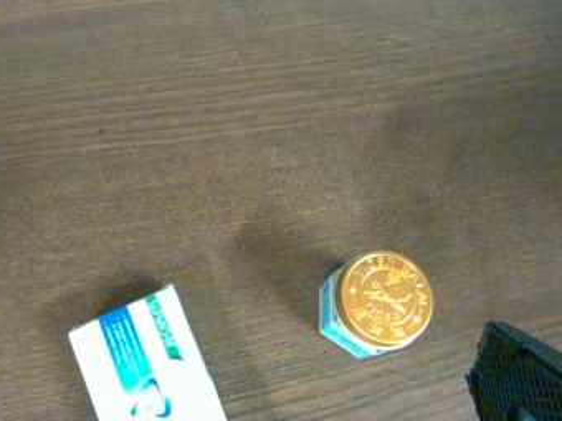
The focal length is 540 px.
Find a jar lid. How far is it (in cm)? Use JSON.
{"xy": [385, 304], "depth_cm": 22.2}
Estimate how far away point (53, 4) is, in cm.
35.3
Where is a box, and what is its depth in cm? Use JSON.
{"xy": [154, 395], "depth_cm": 23.0}
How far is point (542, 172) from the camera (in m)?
0.304
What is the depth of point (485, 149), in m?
0.310
